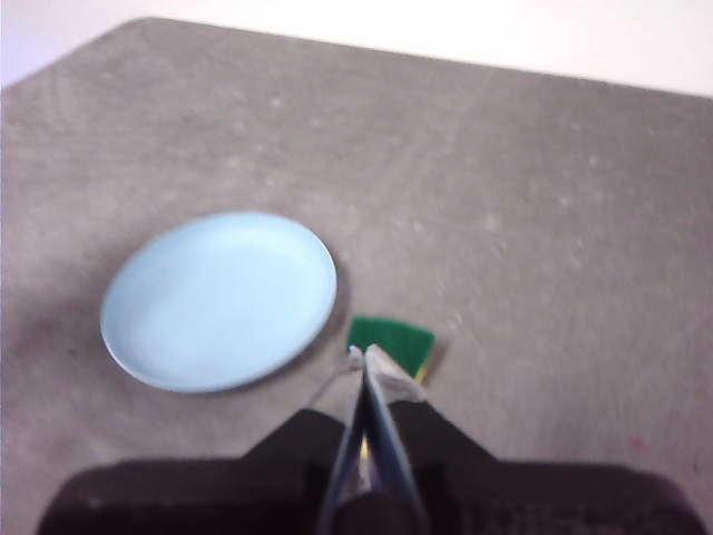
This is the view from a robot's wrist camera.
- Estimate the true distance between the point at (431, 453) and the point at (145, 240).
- approximately 50.7 centimetres
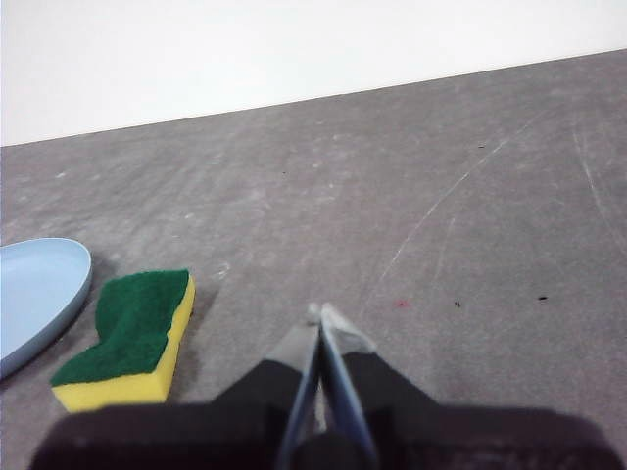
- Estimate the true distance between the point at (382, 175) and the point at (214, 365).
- approximately 27.0 centimetres
